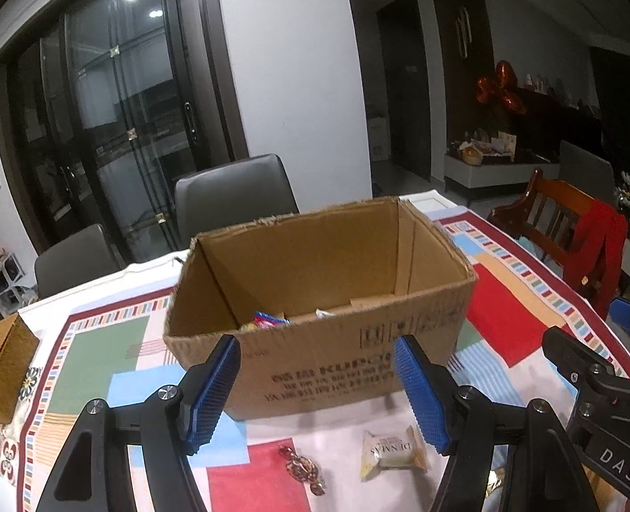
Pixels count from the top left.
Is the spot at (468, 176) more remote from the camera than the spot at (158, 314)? Yes
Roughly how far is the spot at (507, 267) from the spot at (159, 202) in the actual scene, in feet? Best guess: 5.1ft.
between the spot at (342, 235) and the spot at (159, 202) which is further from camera Looks like the spot at (159, 202).
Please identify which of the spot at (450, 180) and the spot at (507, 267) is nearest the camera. Closer: the spot at (507, 267)
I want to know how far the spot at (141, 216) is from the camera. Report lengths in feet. Roughly 4.4ft from the viewpoint.
